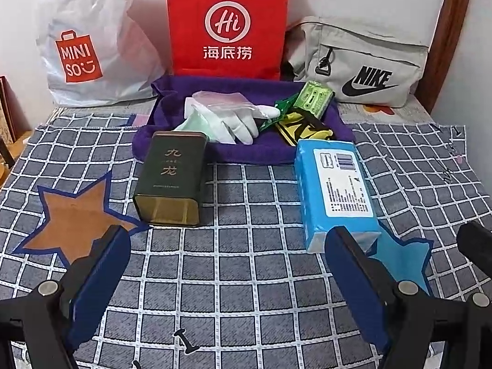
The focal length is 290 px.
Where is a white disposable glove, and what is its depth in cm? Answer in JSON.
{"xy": [223, 117], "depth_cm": 45.3}
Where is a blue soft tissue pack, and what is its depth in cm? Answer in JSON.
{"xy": [334, 196], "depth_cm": 33.0}
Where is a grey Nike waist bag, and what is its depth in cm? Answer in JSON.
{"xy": [360, 60], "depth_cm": 53.3}
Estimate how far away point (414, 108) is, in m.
0.618
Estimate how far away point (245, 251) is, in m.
0.338
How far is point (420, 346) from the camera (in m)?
0.048
